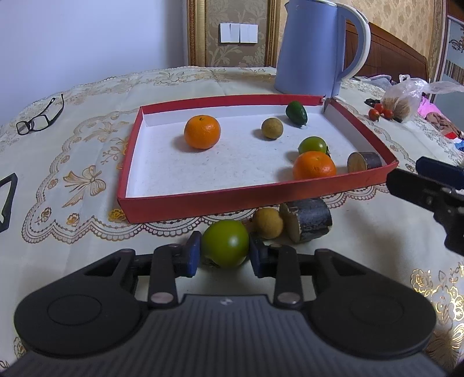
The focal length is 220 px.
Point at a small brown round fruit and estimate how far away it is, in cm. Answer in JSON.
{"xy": [272, 128], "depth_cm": 27.1}
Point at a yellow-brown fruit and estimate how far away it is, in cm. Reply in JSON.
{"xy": [267, 222], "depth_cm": 16.3}
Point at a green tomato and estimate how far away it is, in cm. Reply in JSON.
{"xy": [225, 242], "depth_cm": 13.9}
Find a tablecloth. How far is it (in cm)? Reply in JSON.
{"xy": [72, 162], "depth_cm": 24.6}
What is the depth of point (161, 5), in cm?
64.3
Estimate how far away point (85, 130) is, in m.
0.311
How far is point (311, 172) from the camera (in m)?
0.198
